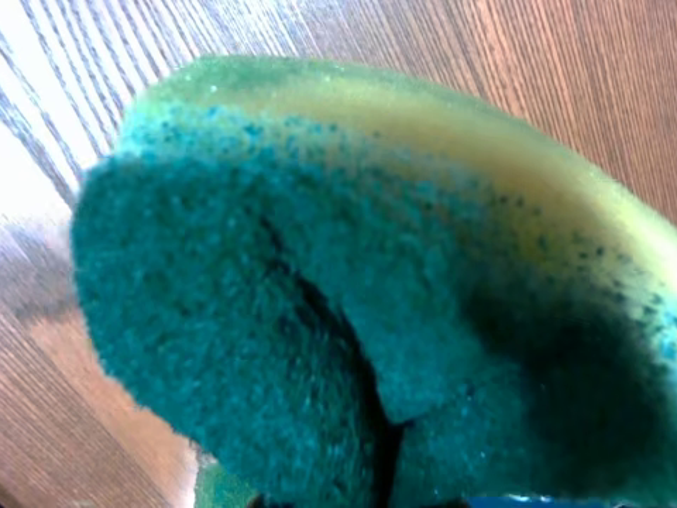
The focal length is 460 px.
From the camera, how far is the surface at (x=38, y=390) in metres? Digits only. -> 0.261
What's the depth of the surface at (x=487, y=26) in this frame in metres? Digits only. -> 0.216
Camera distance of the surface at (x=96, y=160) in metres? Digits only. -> 0.223
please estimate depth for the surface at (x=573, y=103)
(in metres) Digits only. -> 0.230
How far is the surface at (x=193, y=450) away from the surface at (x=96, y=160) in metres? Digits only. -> 0.175
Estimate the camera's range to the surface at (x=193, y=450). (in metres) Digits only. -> 0.280
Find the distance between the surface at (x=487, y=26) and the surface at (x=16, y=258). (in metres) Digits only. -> 0.259
